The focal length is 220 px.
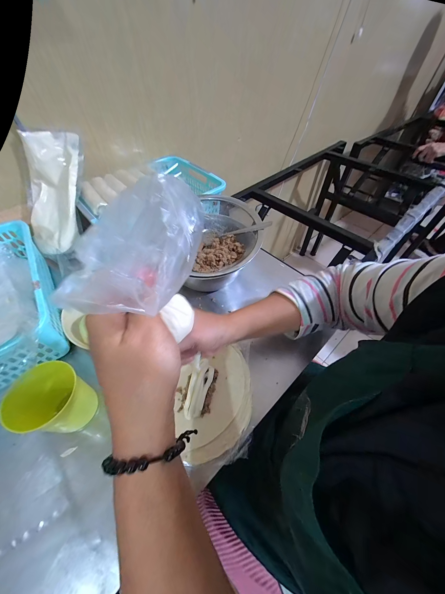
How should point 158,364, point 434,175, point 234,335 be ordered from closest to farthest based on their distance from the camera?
1. point 158,364
2. point 234,335
3. point 434,175

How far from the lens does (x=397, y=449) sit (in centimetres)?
16.0

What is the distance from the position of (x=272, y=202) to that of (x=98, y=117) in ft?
1.71

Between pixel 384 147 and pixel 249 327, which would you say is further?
pixel 384 147

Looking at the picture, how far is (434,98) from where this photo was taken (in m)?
1.09

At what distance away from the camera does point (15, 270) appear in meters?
0.39

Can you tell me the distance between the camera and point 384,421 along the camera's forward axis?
174mm

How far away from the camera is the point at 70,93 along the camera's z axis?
43.4cm

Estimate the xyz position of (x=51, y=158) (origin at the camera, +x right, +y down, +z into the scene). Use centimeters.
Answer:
(-35.4, -28.7, 44.7)

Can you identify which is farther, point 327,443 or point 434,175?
point 434,175

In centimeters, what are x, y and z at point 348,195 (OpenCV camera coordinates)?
(65.4, -52.3, 111.4)

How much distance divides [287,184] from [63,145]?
3.148ft

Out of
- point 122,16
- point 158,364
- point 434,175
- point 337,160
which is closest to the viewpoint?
point 158,364

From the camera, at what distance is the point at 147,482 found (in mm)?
120

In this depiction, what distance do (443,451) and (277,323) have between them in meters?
0.19

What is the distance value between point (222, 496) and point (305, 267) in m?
1.39

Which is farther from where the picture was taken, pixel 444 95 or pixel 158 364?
pixel 444 95

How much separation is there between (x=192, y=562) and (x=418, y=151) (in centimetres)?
134.0

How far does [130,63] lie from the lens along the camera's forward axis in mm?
467

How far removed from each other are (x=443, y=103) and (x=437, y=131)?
4.69 inches

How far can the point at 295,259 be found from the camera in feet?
4.95

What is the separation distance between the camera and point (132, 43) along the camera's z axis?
1.475 feet

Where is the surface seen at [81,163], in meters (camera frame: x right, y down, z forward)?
(-0.289, -0.274, 0.443)
